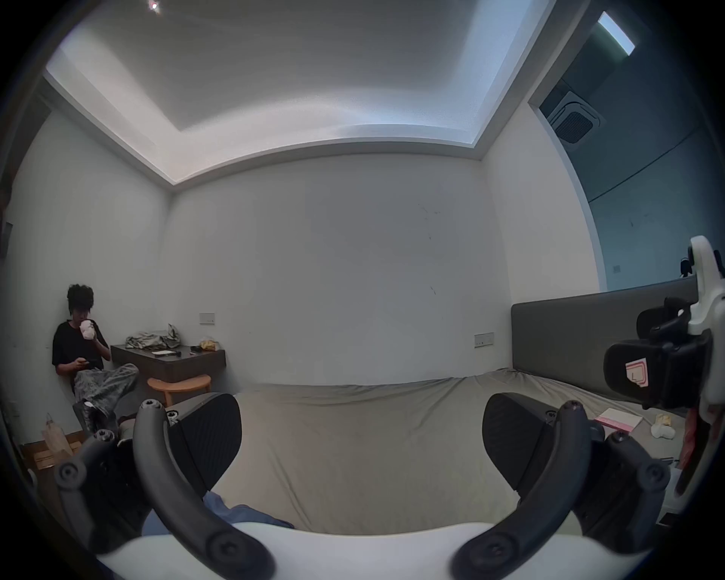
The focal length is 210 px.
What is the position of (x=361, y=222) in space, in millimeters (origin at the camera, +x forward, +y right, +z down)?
(1548, -13, -509)

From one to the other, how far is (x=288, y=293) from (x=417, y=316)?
36.55 inches

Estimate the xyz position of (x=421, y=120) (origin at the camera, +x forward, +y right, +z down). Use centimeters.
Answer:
(158.1, 56.1, -163.3)

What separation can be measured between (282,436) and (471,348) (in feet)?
4.426

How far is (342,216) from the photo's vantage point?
1556 mm

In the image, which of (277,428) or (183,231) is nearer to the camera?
(277,428)

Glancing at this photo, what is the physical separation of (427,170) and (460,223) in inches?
21.54

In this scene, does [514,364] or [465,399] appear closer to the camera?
[465,399]

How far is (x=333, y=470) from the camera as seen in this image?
530 millimetres

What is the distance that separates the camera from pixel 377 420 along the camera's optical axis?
0.891 m

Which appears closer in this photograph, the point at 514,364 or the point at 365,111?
the point at 514,364

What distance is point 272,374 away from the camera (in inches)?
56.09

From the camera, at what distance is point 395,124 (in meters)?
1.583

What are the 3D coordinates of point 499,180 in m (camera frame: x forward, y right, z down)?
(1.414, 1.152, -0.932)

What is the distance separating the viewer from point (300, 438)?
0.719 m

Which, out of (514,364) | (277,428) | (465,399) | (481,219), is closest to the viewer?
(277,428)

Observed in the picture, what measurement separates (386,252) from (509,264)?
102.1 centimetres

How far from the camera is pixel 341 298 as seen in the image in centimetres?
148.2

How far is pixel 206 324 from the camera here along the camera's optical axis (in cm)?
147.2

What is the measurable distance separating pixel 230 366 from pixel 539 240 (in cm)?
245.3

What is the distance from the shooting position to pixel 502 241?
151.7 centimetres

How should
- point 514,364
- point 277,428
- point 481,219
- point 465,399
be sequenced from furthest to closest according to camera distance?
point 481,219
point 514,364
point 465,399
point 277,428

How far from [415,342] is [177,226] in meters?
2.481
